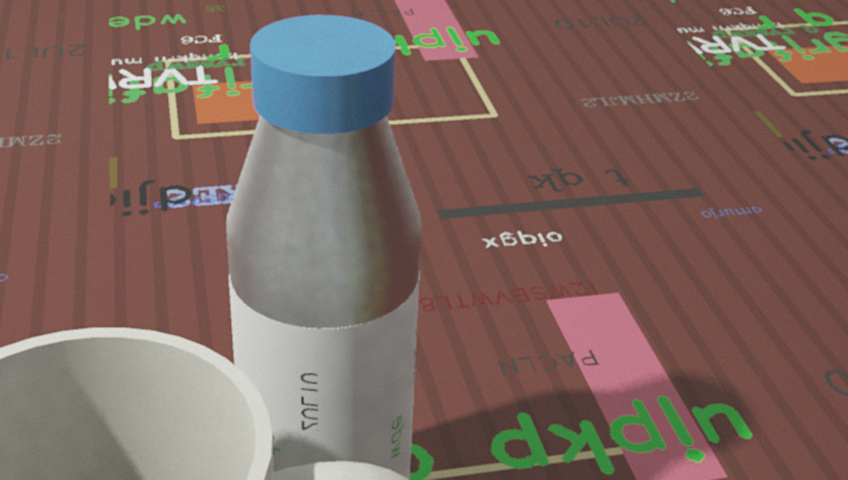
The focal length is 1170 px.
[request] Compare the depth of the spot at pixel <221, 271> and the bottle near <326, 247>; which is closer to the camera?
[reply] The bottle near <326, 247>.
[request] What is the direct line distance between the spot at pixel <499, 34> and the bottle near <326, 247>?
[reply] 0.37 m.
[request] Camera distance of the spot at pixel <398, 192>?
[reply] 0.26 m.
[request] depth check: the spot at pixel <353, 124> vs the spot at pixel <432, 273>, which is farther
[reply] The spot at pixel <432, 273>.
[request] The spot at pixel <225, 178> or the spot at pixel <283, 363>, which one's closer?
[reply] The spot at pixel <283, 363>.
[request] Compute the depth of the spot at pixel <499, 34> in camera coordinates.
[reply] 0.60 m.
[request] I want to know how far the spot at pixel <353, 124> is from the spot at pixel <225, 178>.
[reply] 0.24 m.
